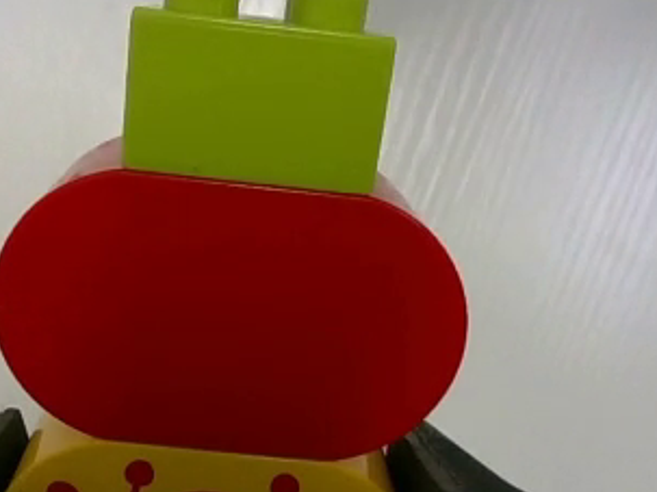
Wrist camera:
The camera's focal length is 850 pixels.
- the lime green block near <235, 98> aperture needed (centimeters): 1.9
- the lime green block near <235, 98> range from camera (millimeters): 101
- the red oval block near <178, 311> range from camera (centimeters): 10.9
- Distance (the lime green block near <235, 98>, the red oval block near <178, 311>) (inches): 1.1
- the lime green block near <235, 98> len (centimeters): 3.1
